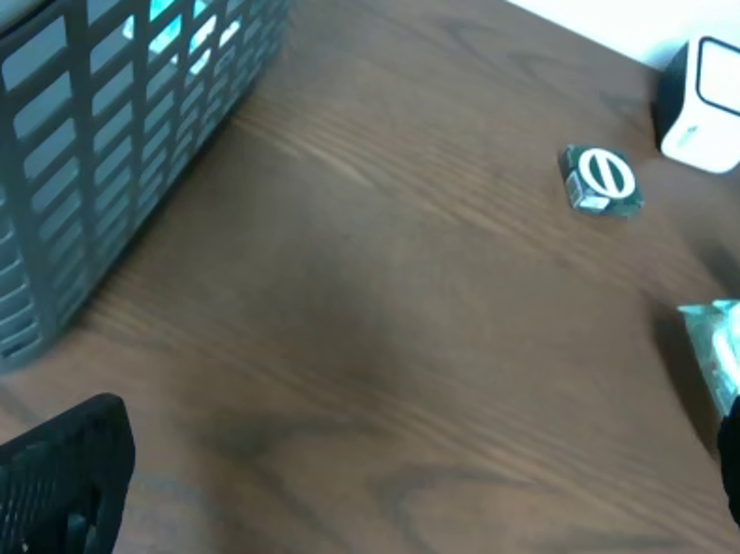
> Depth to the crinkled turquoise plastic packet, please. (Unit: centimeters) Format: JSON
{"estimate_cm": 39.5}
> The crinkled turquoise plastic packet, left or right of the fingertips, and how much? (Unit: centimeters) Format: JSON Use signs: + is right.
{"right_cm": 20.0}
